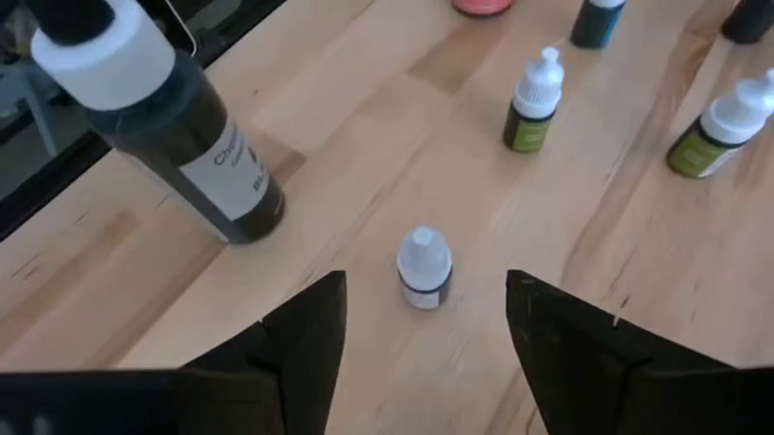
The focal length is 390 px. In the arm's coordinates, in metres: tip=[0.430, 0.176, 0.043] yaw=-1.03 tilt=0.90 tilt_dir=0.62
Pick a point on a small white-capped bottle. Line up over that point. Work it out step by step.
Small white-capped bottle: at (423, 268)
Spot straight below the gripper: (433, 328)
Offset right in the image ≈ -0.003 m
Offset up in the image ≈ 0.007 m
Image right, in the arm's axes = (cos(yaw), sin(yaw)) = (cos(-1.03), sin(-1.03)) = (0.515, -0.857)
Image up, in the arm's axes = (-sin(yaw), cos(yaw)) = (0.857, 0.515)
Move = offset right × image right + offset up × image up = -0.003 × (0.515, -0.857) + 0.007 × (0.857, 0.515) = (0.004, 0.006) m
Goal = tip + move = (0.430, 0.176) + (0.004, 0.006) = (0.434, 0.182) m
Distance to move = √(0.004² + 0.006²) = 0.007 m
Already lined up (within 0.02 m)? 0.007 < 0.02, so yes
